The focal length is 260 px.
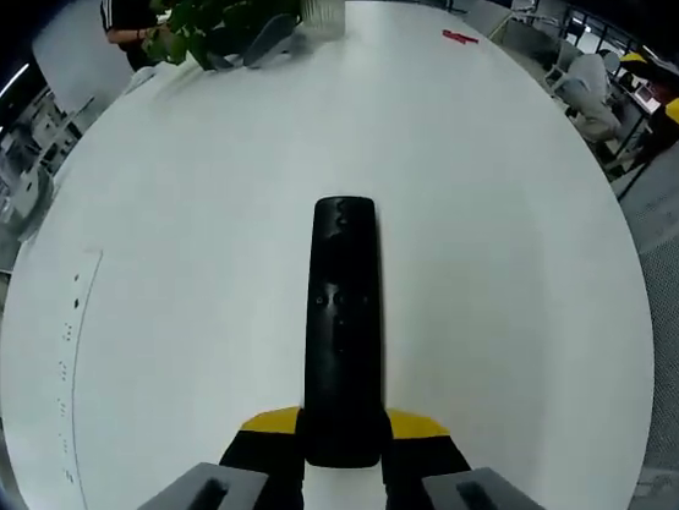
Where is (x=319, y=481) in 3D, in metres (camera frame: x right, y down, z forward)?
(-0.012, 0.124, 0.102)

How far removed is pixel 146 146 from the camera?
26.2 centimetres

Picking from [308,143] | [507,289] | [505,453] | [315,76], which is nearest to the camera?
[505,453]

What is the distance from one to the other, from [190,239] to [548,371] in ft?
0.91

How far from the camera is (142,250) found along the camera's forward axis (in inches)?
7.11

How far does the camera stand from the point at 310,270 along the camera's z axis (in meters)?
0.13

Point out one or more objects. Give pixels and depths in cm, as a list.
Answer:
- remote [343, 322]: 11.7 cm
- desk [186, 273]: 16.6 cm

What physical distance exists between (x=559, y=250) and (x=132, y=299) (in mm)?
351

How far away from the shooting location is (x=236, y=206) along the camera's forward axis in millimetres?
189

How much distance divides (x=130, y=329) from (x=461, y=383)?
0.783 feet

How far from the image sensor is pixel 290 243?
169mm

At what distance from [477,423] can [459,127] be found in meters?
0.26

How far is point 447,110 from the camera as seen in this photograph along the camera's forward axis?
23.5 cm

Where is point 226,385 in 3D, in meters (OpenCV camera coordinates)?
(-0.068, 0.077, 0.130)

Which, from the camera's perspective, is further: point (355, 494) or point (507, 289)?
point (507, 289)

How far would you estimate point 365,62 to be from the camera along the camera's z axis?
0.30 metres

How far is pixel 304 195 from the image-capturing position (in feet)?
0.61

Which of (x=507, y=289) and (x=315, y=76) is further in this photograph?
(x=315, y=76)
